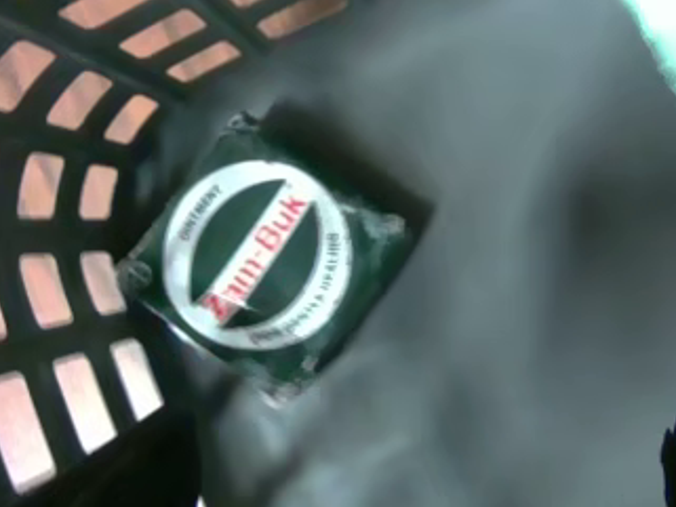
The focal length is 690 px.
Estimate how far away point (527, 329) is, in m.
0.212
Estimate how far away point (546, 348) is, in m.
0.211
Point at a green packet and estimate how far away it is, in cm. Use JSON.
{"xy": [268, 255], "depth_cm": 20.5}
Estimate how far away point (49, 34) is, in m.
0.159
